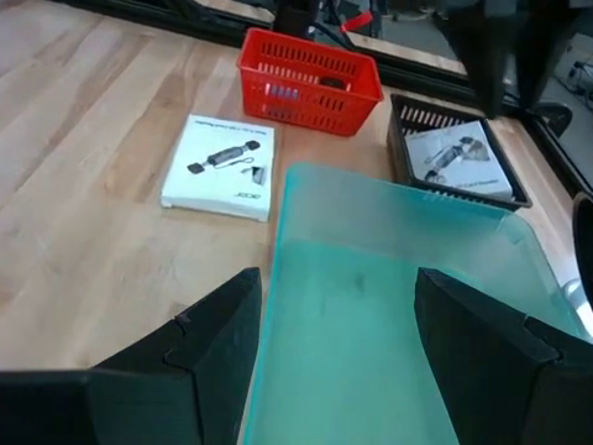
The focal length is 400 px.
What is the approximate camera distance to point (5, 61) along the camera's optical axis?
404 millimetres

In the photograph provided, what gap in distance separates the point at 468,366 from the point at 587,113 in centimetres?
388.0

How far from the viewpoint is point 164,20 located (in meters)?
0.532

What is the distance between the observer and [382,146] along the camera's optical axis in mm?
449

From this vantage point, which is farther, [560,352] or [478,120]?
[478,120]

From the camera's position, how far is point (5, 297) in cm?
23.5

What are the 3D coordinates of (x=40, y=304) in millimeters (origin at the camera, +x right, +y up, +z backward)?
(-150, -48, -237)

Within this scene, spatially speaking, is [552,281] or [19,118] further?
[19,118]

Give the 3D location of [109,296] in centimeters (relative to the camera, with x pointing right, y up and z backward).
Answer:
(-11.6, -4.5, -25.0)

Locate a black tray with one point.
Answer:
(404, 116)

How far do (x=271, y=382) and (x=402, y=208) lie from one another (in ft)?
0.510

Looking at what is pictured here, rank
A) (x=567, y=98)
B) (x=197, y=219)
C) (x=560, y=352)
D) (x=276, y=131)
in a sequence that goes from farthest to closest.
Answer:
(x=567, y=98) > (x=276, y=131) > (x=197, y=219) > (x=560, y=352)

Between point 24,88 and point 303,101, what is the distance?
26.6 cm

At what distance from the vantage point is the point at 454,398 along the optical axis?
0.277 ft

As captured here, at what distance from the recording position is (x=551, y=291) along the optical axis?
0.860 ft

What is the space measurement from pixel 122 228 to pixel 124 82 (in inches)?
8.37

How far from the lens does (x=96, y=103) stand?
0.389 meters

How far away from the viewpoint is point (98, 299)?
247 millimetres
